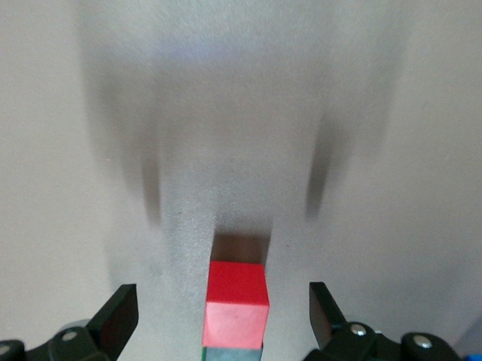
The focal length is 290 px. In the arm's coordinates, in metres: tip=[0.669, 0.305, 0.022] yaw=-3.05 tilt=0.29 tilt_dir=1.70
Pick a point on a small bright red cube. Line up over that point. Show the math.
Small bright red cube: pixel (237, 303)
Where the gripper would land: (223, 287)
Offset right in the image ~ 0.008 m
Offset up in the image ~ -0.004 m
Image right, in the arm's axes = (cos(yaw), sin(yaw)) = (cos(-3.05), sin(-3.05)) = (-0.996, -0.091)
Image up, in the arm's axes = (-sin(yaw), cos(yaw)) = (0.091, -0.996)
Move = offset right * image right + offset up * image up = 0.008 * (-0.996, -0.091) + (-0.004) * (0.091, -0.996) = (-0.008, 0.003) m
New position = tip + move = (0.669, 0.305) + (-0.008, 0.003) = (0.661, 0.308) m
Distance to move = sqrt((-0.008)**2 + 0.003**2) = 0.009 m
Already lined up (within 0.02 m)? 0.009 < 0.02, so yes
